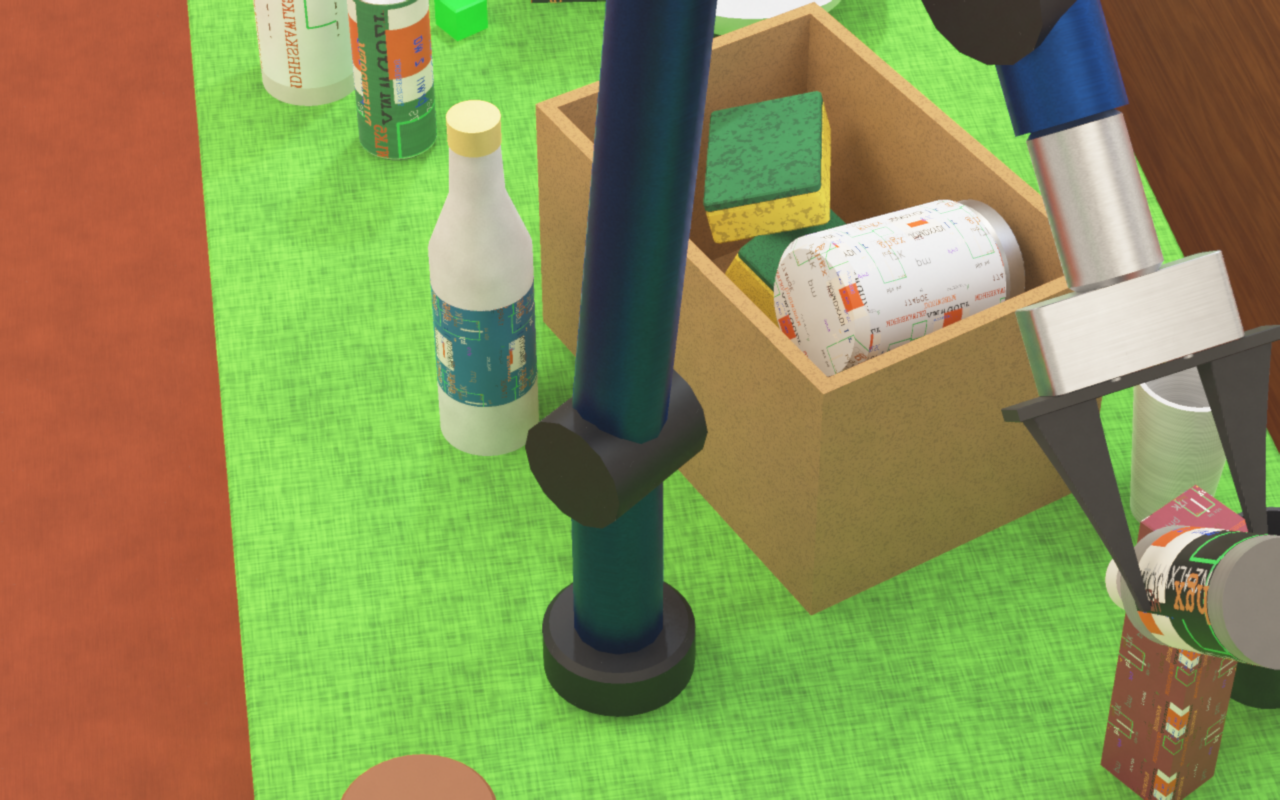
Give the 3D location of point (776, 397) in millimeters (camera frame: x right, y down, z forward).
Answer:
(74, -1, 1532)

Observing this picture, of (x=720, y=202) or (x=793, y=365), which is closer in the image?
(x=793, y=365)

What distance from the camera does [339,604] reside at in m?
1.605

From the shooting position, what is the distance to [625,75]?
1.253 metres

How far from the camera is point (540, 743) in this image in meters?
1.528

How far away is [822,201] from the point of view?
1.636m

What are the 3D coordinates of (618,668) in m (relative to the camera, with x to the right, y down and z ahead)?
(-0.012, 0.145, 1.521)

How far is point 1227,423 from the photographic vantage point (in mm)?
1208

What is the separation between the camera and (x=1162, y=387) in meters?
1.629

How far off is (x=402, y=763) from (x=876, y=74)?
1.860 ft

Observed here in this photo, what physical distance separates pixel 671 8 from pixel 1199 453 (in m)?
0.518

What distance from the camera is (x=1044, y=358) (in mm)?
1186

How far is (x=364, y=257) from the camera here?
183.2 cm

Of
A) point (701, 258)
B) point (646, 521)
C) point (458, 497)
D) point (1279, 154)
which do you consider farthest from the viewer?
point (1279, 154)

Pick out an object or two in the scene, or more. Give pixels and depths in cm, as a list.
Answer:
- jar [894,280]: 155.0 cm
- sponge [768,168]: 165.5 cm

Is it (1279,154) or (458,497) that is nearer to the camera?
(458,497)

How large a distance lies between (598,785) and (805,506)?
0.191 meters

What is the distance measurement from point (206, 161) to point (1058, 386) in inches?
34.45
